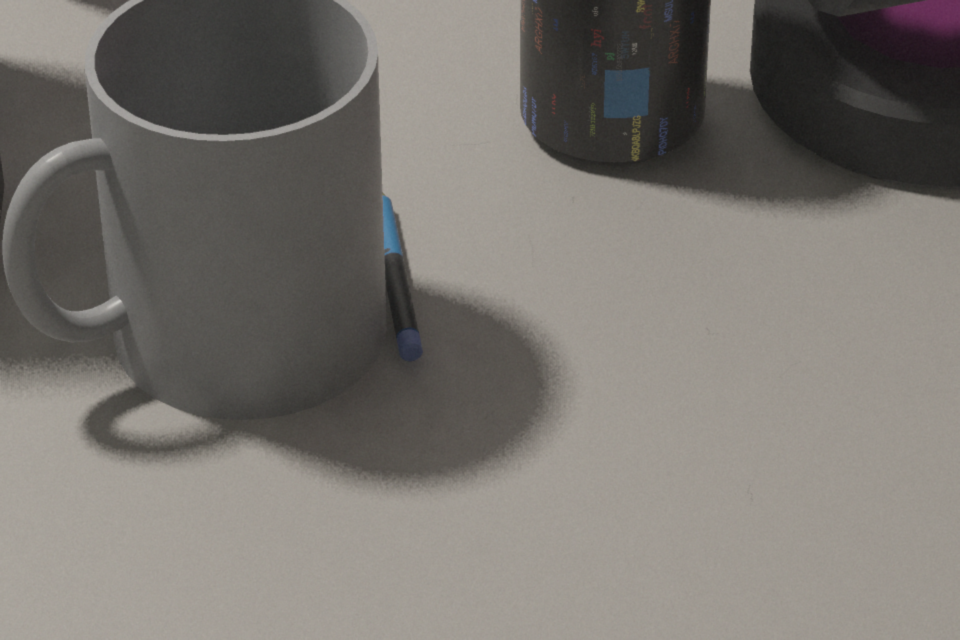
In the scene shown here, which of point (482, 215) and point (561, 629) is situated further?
point (482, 215)

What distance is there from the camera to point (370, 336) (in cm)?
98.2

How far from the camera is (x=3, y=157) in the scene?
1.080 m

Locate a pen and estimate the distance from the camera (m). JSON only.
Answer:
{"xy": [399, 289], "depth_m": 1.009}

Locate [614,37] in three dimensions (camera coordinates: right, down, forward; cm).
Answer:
(4.6, -9.7, 103.2)

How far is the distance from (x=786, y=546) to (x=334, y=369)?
15.8 centimetres

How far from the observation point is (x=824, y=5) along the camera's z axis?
3.434 ft

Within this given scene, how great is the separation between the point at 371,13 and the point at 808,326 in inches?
9.49

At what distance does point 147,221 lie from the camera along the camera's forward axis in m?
0.929

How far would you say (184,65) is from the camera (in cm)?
98.2

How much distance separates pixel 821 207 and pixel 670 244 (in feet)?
0.190

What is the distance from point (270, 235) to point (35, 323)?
8.5 centimetres

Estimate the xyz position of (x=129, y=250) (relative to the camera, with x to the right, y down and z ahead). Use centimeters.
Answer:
(-11.0, -2.2, 94.4)

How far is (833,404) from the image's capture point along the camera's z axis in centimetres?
97.5

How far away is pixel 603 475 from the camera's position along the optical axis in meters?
0.949

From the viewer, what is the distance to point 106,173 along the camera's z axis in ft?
3.065

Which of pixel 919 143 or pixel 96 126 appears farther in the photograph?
pixel 919 143

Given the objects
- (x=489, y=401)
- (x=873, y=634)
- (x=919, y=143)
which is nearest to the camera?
(x=873, y=634)
